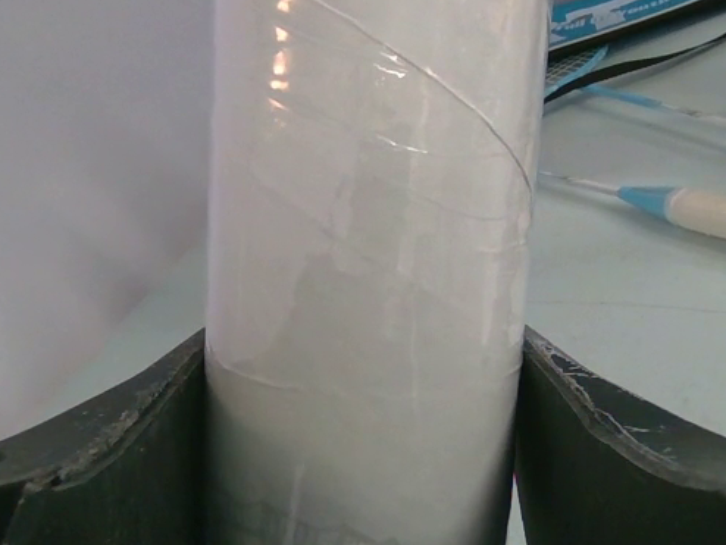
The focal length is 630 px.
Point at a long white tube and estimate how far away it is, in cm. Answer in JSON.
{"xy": [381, 37], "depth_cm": 8.9}
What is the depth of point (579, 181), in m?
0.50
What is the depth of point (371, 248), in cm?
9.3
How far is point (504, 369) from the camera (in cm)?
10.8
